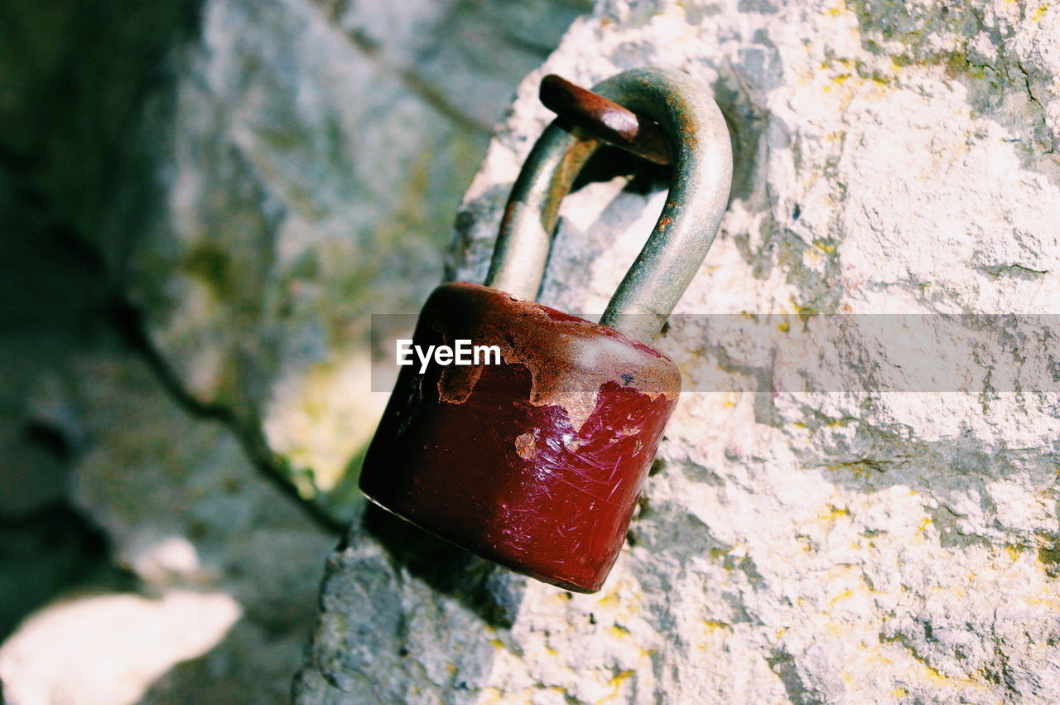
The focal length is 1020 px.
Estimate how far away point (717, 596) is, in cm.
16.7
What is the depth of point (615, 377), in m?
0.142
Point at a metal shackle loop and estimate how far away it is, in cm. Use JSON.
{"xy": [672, 224], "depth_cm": 15.0}
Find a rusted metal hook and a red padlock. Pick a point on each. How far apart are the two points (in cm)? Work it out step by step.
Rusted metal hook: pixel (605, 118), depth: about 15.6 cm
Red padlock: pixel (556, 370), depth: about 14.1 cm
Difference across the image: about 3.9 cm
Depth difference = 15.6 - 14.1 = 1.5 cm
Distance = sqrt(difference across the image^2 + depth difference^2) = sqrt(3.9^2 + 1.5^2) = 4.2 cm
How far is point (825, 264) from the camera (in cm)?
16.5
